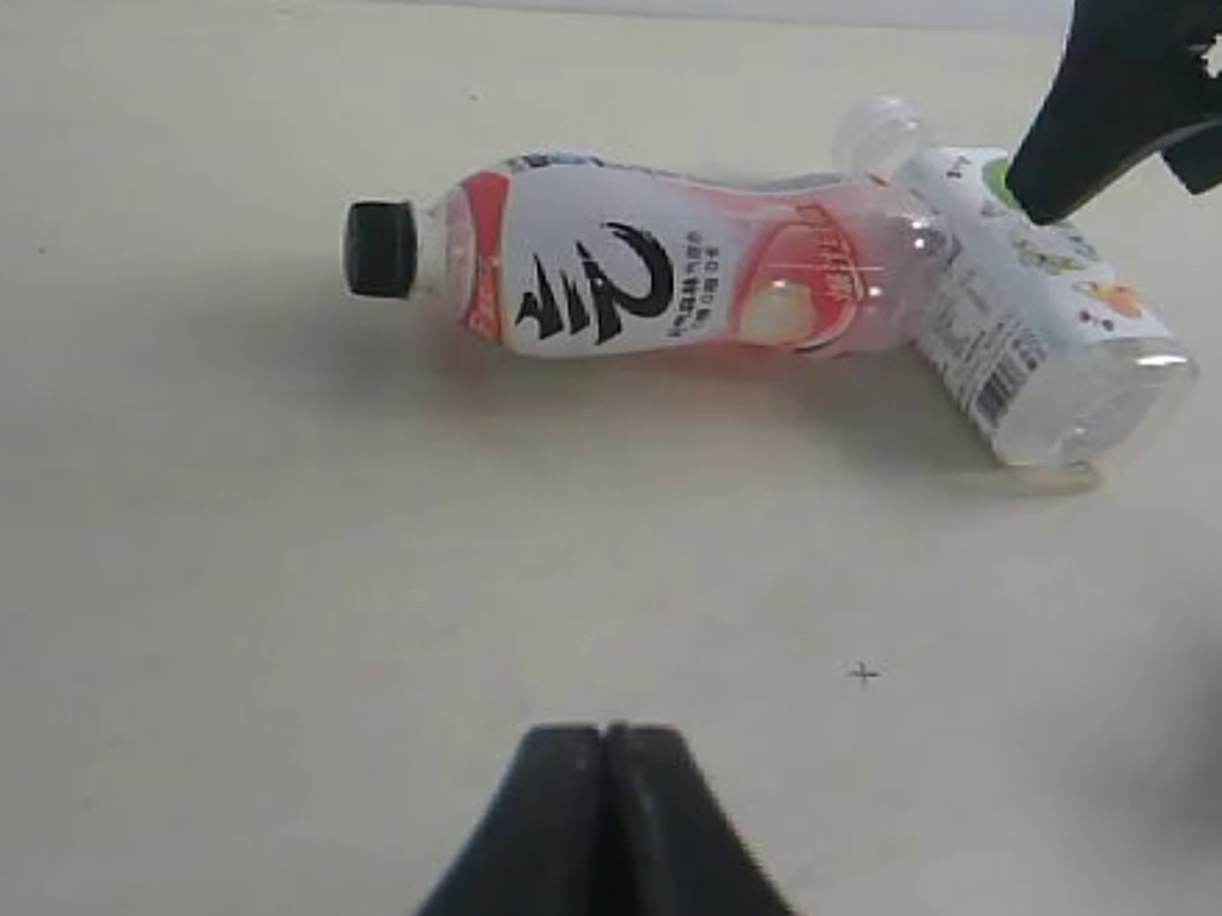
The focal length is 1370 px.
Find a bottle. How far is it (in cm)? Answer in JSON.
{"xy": [555, 251], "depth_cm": 42.5}
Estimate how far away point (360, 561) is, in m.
0.394
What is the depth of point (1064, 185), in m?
0.430
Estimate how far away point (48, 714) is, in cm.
33.9
